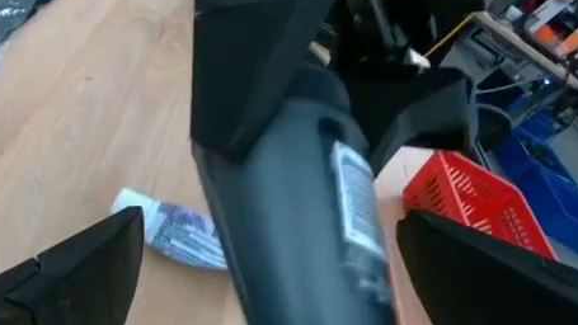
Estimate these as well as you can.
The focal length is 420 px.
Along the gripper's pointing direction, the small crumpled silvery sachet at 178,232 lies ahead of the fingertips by 9.4 cm.
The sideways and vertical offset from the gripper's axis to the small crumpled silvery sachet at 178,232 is 3.9 cm to the left and 6.0 cm down.
